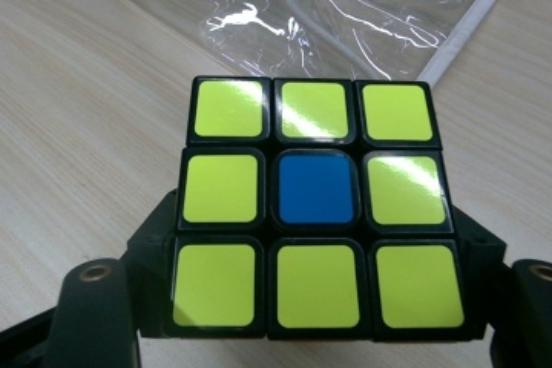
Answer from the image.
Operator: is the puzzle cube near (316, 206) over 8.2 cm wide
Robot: No
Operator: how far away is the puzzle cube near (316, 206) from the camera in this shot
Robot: 0.064 m
